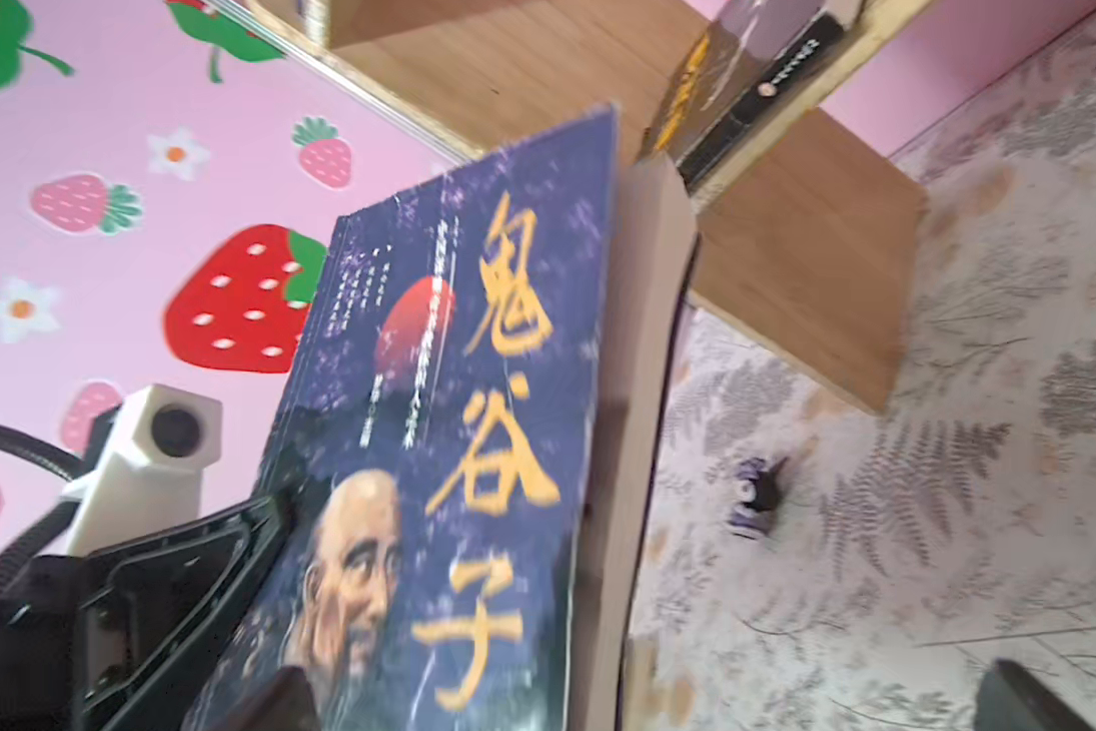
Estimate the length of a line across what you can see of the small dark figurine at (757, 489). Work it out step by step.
True size ≈ 6.1 cm
Opposite edges: (749, 538), (762, 459)
Size in the image = √((762 - 749)² + (538 - 459)²) = 80 px
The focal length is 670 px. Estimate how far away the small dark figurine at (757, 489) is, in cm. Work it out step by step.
Depth = focal length · true size / size in the image = 670 · 6.1 / 80 = 51.1 cm
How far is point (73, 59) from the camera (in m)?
0.760
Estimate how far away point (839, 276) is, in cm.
50.2
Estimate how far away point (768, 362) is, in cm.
68.3
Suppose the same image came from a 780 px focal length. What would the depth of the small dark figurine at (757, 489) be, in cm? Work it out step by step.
Depth = focal length · true size / size in the image = 780 · 6.1 / 80 = 59.5 cm
